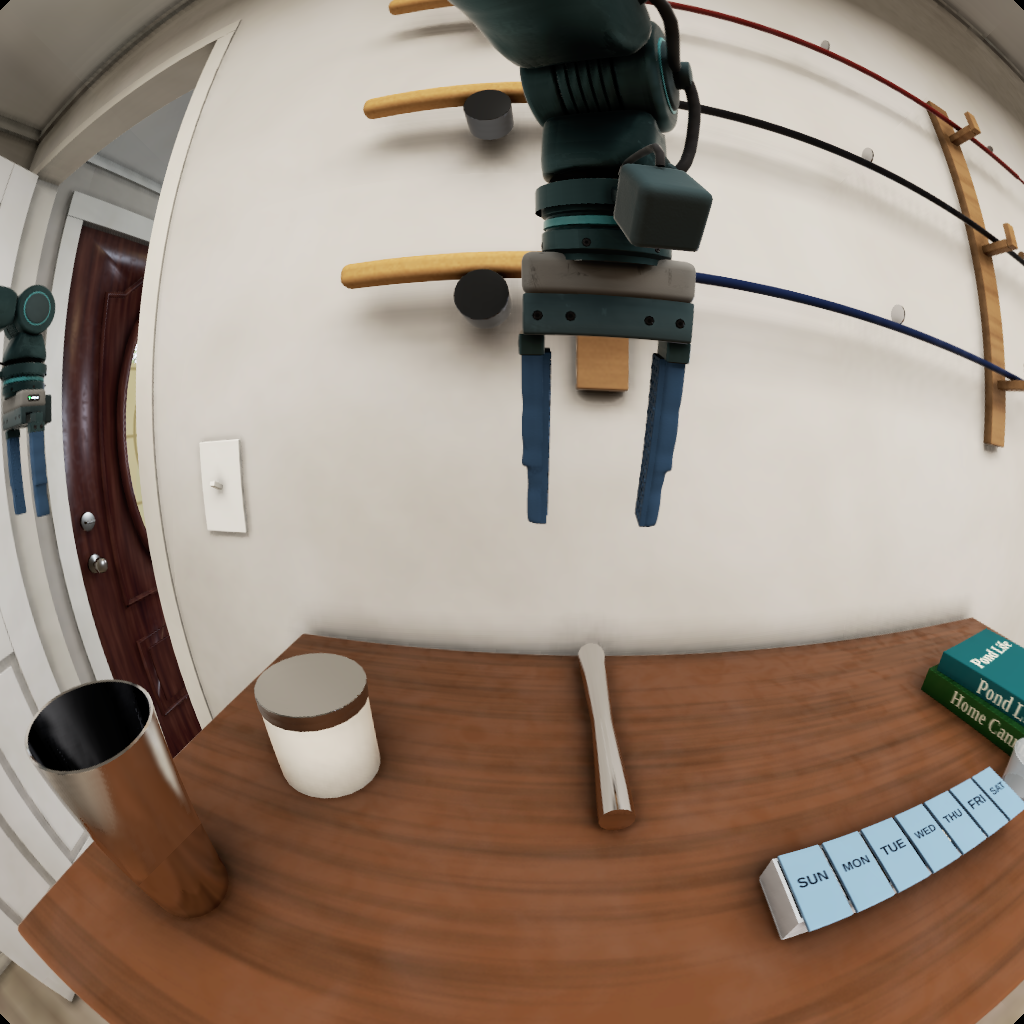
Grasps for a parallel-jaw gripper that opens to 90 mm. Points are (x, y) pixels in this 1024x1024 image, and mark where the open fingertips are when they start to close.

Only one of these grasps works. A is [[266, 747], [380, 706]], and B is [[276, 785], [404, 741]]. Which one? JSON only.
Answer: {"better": "A", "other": "slips"}

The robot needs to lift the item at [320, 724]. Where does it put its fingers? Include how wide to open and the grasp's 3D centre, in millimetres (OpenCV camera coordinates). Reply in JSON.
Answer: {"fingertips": [[259, 726], [376, 704]], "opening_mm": 90, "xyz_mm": [-139, 146, 264]}

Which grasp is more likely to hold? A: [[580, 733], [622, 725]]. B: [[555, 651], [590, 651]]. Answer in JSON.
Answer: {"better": "A", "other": "misses"}

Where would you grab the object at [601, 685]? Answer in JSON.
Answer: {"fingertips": [[576, 727], [623, 726]]}

